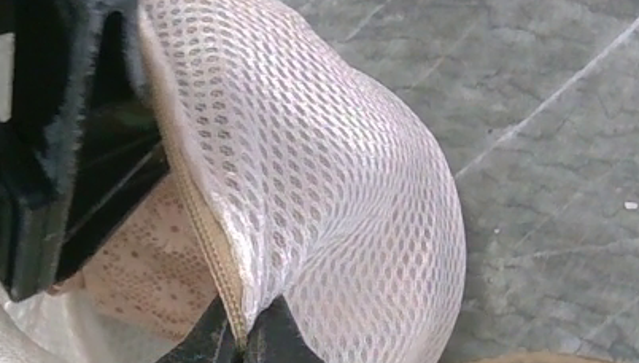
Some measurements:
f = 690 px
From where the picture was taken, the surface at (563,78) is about 0.272 m away.
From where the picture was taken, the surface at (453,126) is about 0.275 m away.
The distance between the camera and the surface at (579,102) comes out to 0.269 m.
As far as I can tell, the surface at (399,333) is 0.200 m from the camera.
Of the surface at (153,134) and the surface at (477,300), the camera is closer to the surface at (153,134).
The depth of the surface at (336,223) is 0.166 m.
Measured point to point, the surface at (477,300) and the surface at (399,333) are 0.069 m apart.
